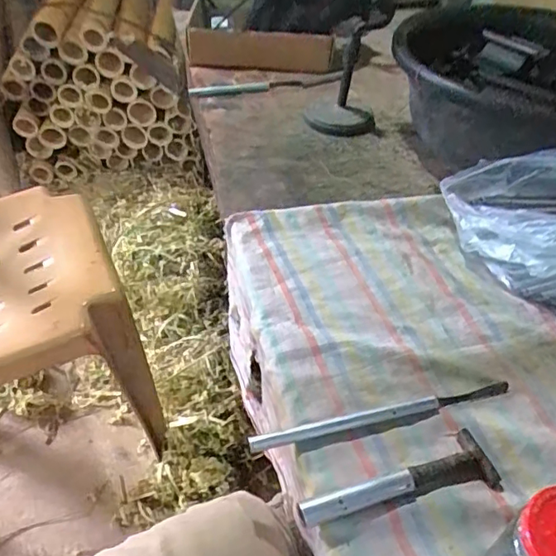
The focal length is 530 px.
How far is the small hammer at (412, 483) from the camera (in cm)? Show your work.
Edge pixels: (297, 505), (495, 467)
Actual span across the view ≈ 15.4 cm
Span in the image = √((495 - 297)² + (505 - 467)²) = 202 px
Depth = focal length × actual span / span in the image = 530 × 15.4 / 202 = 40.4 cm
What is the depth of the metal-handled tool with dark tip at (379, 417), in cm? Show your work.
Edge pixels: (249, 445), (509, 384)
Actual span across the view ≈ 22.7 cm
Span in the image = √((509 - 249)² + (445 - 384)²) = 267 px
Depth = focal length × actual span / span in the image = 530 × 22.7 / 267 = 45.1 cm
